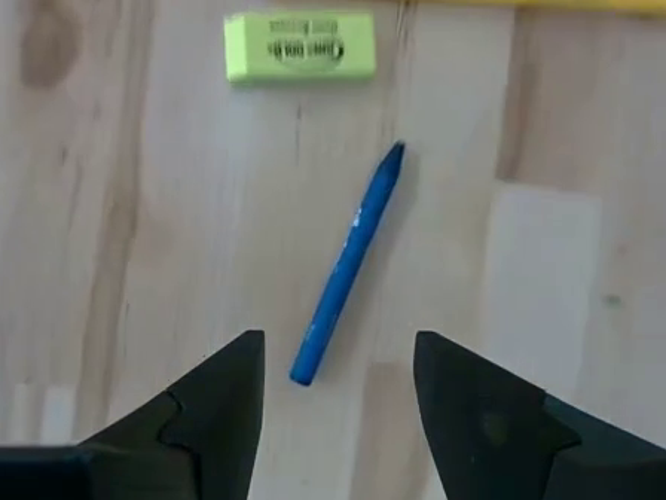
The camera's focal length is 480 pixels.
| end-effector offset to the blue pen at (364, 225) | right 1.0 cm, up 1.5 cm and forward 6.0 cm |
